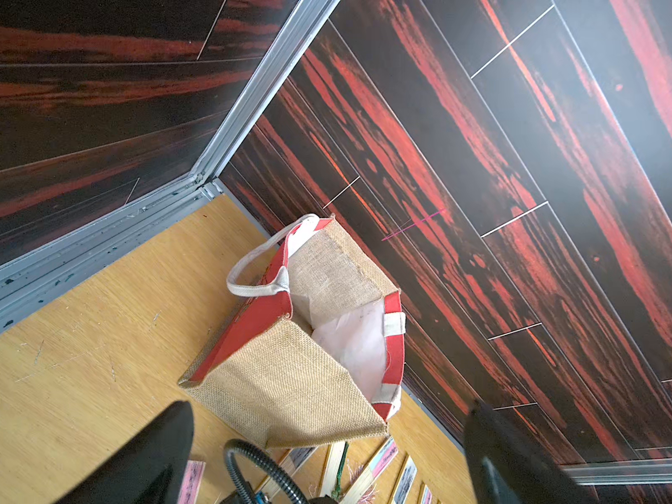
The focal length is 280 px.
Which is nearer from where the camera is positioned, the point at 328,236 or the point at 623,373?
the point at 328,236

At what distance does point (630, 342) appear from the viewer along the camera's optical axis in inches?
22.05

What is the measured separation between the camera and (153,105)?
1.111 feet

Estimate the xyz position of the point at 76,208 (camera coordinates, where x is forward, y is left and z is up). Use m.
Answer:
(0.388, 0.373, 0.058)

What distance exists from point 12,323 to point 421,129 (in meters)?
0.608

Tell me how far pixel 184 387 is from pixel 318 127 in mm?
459

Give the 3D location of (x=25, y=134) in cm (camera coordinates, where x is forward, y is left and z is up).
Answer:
(23.6, 27.3, 9.7)

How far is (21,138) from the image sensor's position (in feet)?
0.776

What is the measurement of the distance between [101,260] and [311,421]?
1.265ft

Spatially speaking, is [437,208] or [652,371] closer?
[437,208]

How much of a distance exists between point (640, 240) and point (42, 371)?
849 millimetres

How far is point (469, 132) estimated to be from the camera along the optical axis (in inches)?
18.11

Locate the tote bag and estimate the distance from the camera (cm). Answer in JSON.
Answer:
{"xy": [293, 392], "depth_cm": 36.0}

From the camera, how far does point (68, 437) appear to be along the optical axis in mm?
301

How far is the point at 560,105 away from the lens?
0.412 m

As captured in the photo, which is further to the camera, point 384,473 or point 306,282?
point 384,473

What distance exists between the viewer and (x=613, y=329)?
0.556m

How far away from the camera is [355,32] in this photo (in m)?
0.438
